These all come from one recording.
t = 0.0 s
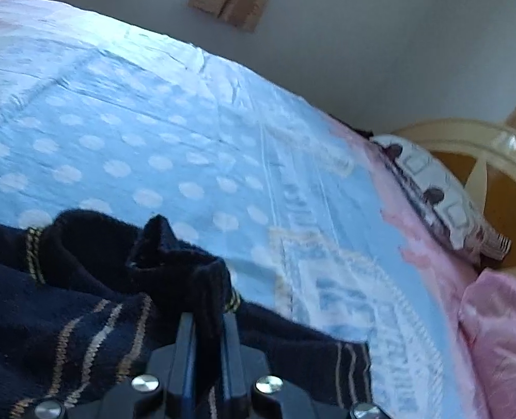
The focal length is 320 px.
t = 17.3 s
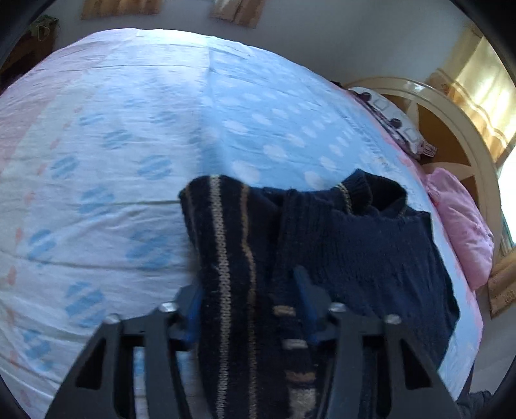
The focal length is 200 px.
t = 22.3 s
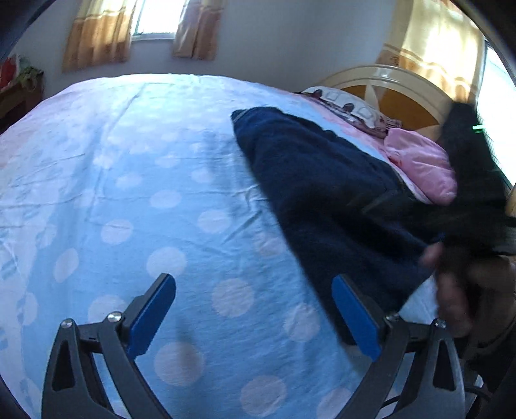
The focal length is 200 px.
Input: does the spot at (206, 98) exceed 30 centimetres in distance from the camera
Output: yes
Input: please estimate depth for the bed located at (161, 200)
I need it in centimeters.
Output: approx. 17.6 centimetres
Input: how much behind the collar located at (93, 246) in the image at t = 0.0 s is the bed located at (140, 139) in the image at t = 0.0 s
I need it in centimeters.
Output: approx. 19.3 centimetres
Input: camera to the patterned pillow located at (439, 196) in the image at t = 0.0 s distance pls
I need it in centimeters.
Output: approx. 88.2 centimetres
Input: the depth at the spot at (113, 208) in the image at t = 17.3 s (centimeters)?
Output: approx. 10.7 centimetres
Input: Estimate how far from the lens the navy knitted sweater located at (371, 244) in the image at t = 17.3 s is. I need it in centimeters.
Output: approx. 15.6 centimetres
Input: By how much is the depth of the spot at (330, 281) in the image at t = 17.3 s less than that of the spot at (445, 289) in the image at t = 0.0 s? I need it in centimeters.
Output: 48.6 centimetres
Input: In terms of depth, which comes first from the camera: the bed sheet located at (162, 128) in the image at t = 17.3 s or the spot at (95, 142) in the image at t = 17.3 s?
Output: the spot at (95, 142) in the image at t = 17.3 s
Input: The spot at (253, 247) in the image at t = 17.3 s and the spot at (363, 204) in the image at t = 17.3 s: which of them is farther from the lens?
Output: the spot at (363, 204) in the image at t = 17.3 s
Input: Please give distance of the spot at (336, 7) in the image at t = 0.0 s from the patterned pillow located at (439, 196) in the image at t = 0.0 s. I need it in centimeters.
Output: approx. 139.7 centimetres
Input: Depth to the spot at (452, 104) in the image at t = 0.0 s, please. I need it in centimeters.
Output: approx. 130.0 centimetres
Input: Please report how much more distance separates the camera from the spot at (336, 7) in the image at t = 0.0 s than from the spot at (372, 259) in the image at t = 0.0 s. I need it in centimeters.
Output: approx. 111.8 centimetres
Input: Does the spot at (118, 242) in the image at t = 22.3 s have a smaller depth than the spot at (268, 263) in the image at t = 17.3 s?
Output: no
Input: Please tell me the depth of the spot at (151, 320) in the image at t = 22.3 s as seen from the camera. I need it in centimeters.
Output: approx. 7.8 centimetres
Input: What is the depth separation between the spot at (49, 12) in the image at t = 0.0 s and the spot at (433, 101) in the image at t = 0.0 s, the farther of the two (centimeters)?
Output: approx. 75.0 centimetres
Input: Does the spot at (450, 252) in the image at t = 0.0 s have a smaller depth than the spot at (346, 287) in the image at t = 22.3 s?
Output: no
